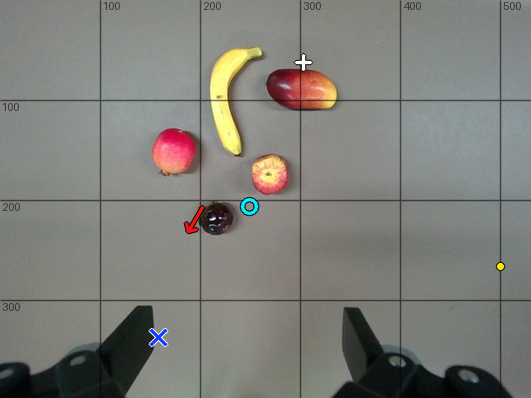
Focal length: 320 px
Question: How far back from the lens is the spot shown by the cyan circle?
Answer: Approximately 626 mm.

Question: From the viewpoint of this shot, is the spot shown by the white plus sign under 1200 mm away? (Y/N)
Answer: Y

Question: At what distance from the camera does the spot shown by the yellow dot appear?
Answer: Somewhere near 620 mm.

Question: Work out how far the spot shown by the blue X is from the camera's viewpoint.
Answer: About 680 mm from the camera.

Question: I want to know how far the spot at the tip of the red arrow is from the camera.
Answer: Its depth is about 639 mm.

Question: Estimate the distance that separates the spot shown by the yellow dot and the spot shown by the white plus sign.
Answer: I get 543 mm.

